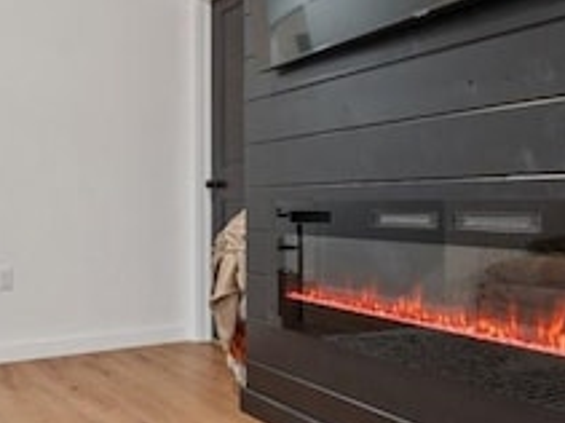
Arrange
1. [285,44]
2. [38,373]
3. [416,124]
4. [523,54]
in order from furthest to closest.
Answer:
[38,373], [285,44], [416,124], [523,54]

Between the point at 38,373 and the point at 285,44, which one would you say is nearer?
the point at 285,44

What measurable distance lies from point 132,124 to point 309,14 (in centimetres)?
201

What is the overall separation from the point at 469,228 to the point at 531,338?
0.88 ft

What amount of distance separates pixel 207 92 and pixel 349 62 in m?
2.08

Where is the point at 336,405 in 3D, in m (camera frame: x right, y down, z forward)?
(0.15, 0.55, 2.09)

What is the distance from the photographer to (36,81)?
366 centimetres

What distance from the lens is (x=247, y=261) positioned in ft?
8.60

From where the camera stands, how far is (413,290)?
5.93 ft

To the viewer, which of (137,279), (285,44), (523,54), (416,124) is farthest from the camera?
(137,279)

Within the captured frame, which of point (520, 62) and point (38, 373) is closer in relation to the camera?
point (520, 62)

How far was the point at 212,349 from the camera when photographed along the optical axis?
378cm

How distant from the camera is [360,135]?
6.55ft

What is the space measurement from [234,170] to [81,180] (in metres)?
0.78

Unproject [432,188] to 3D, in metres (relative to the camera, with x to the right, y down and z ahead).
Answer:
(0.35, -0.05, 1.72)

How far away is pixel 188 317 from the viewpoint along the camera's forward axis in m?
4.05

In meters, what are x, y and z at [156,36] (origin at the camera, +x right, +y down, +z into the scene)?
(-0.68, -0.95, 3.99)

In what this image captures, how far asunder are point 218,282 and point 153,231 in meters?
0.81

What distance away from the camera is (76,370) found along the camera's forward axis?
11.0 ft

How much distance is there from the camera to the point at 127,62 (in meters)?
3.91

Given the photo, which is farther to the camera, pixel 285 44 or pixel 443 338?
pixel 285 44

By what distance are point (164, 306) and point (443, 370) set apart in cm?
255

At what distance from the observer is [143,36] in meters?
3.95
